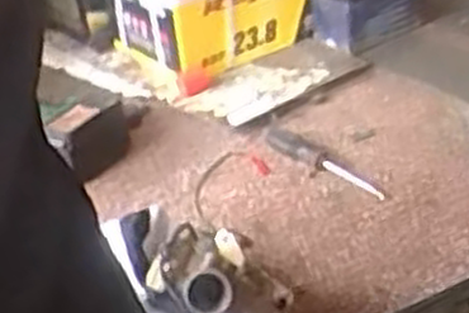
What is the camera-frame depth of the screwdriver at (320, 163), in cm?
116.3
